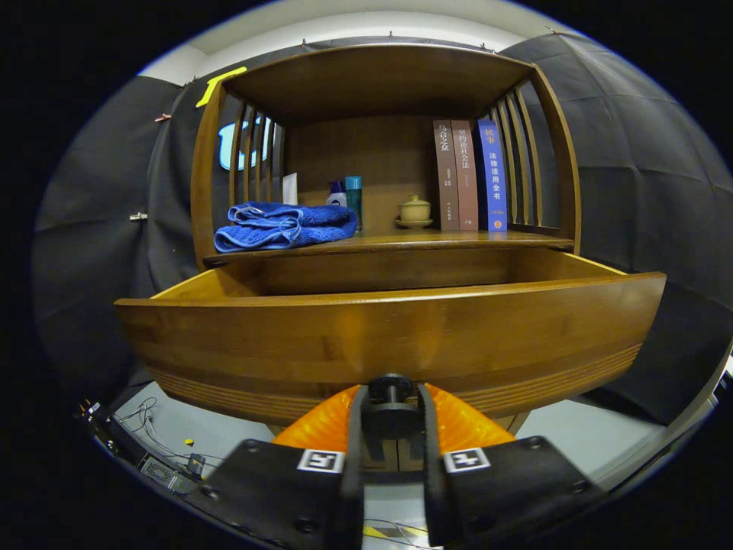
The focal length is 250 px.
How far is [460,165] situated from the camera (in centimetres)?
41.3

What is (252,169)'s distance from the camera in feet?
1.494

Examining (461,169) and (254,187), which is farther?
(254,187)

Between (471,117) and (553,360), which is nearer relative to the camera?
(553,360)

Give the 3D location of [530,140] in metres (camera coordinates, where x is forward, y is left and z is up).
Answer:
(0.309, -0.278, 0.283)

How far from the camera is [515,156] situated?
1.247ft

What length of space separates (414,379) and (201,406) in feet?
0.652

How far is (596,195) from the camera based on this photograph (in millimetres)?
535

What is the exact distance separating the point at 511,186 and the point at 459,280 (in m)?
0.265

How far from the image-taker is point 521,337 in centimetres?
12.6

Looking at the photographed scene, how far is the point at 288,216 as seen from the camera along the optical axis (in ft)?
1.072

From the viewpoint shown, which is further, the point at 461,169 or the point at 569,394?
the point at 461,169

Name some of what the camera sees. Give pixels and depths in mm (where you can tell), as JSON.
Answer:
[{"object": "small white bottle", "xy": [336, 197], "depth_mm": 553}, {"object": "wooden drawer", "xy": [389, 336], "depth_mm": 132}, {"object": "floor", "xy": [160, 443]}, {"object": "lidded ceramic cup", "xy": [414, 210], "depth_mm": 508}, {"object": "countertop", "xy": [435, 241], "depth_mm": 276}, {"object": "folded blue towel", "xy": [282, 225], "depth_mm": 303}]

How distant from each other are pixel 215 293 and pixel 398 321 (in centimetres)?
26.9

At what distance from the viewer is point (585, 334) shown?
0.401 ft

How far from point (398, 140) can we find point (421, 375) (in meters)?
0.632

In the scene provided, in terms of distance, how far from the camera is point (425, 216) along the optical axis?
515 millimetres

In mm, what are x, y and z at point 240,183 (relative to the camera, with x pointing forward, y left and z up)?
(428, 259, 211)
